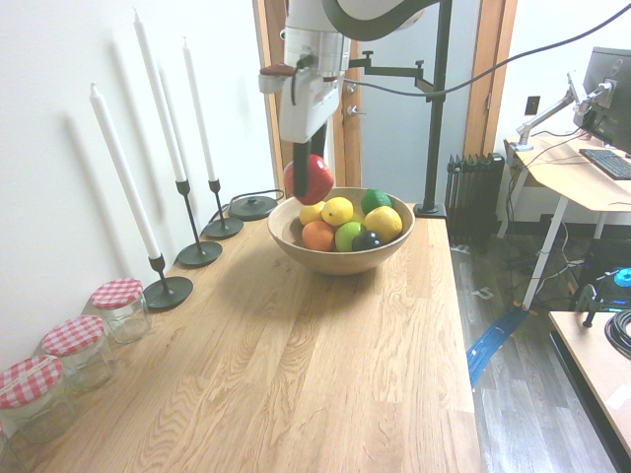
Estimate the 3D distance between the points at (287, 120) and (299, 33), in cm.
10.8
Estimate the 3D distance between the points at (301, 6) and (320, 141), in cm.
20.0
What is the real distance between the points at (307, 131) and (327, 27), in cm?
12.6
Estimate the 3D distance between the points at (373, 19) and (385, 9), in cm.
1.3
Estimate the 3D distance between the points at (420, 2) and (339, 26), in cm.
8.1
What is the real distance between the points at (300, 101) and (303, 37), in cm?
8.4
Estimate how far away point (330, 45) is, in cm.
48.6
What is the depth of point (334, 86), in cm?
60.0
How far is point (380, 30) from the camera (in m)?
0.383
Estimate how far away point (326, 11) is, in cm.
39.5
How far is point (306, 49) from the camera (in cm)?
48.7
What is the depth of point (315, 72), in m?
0.500
